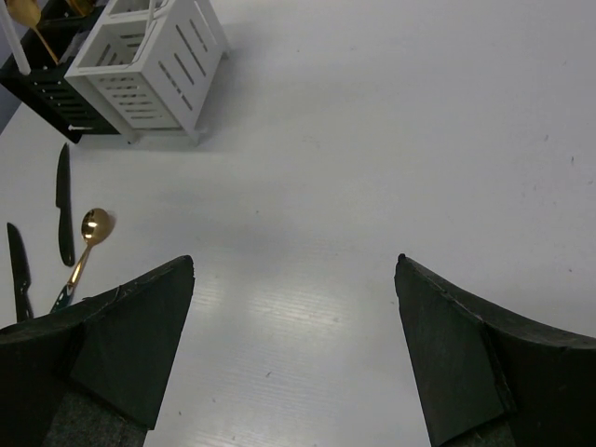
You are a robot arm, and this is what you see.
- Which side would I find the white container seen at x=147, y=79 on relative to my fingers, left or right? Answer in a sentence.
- With respect to the fingers, the white container seen at x=147, y=79 is located on the left.
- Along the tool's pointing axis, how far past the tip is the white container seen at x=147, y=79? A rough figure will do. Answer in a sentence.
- Measured along the approach axis, the fingertips are short of the white container seen at x=147, y=79 by 29 cm.
